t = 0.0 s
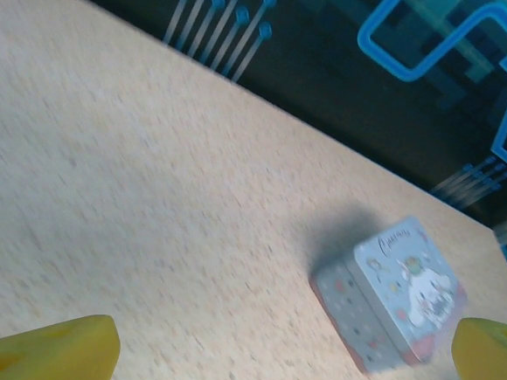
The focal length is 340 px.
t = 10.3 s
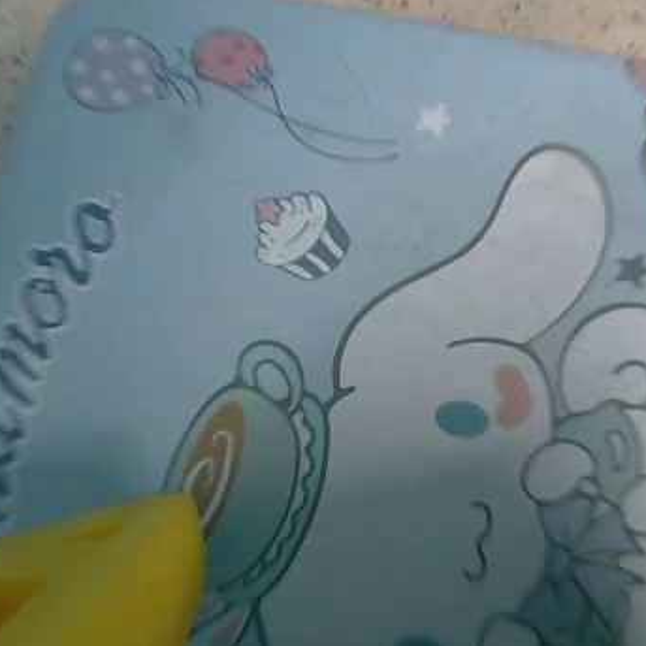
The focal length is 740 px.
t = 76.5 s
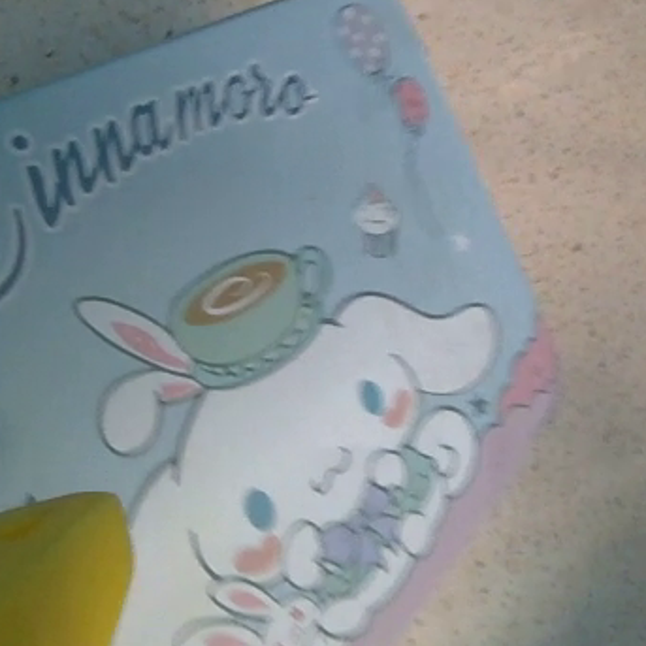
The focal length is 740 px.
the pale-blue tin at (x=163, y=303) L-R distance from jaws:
left: 4.7 cm
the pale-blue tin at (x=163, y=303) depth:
12.7 cm
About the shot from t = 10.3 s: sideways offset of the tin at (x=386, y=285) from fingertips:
left: 0.8 cm
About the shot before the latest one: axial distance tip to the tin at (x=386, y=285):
3.6 cm
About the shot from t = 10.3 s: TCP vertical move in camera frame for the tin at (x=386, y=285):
up
